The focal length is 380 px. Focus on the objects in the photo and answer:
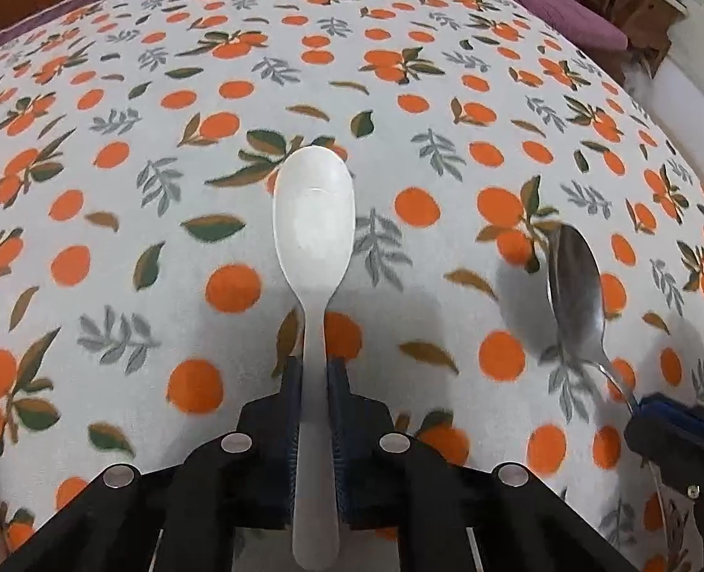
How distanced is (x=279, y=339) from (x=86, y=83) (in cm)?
24.2

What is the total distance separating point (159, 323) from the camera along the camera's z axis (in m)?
0.13

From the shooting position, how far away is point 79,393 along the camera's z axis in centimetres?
11.4

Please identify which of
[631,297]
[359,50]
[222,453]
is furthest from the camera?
[359,50]

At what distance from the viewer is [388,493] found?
0.235 ft

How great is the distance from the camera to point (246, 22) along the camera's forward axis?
24.3 centimetres

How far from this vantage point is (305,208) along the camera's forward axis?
0.490 feet

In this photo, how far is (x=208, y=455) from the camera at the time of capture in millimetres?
74

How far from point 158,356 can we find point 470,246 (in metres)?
0.14

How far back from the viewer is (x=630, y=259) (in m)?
0.17

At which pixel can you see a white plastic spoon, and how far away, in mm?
(314,211), 150 mm

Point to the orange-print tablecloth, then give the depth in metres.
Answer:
[129, 111], 0.185 metres

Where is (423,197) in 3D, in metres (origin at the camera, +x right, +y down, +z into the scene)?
(0.033, -0.040, 0.172)

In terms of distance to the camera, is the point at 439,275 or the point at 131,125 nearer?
the point at 439,275

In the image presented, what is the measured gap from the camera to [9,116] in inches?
7.15

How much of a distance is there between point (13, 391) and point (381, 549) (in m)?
0.16

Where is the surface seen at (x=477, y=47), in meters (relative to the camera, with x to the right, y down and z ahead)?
(0.108, -0.192, 0.258)

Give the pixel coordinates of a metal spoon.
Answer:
(574,286)

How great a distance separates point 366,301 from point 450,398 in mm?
49

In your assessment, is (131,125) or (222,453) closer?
(222,453)
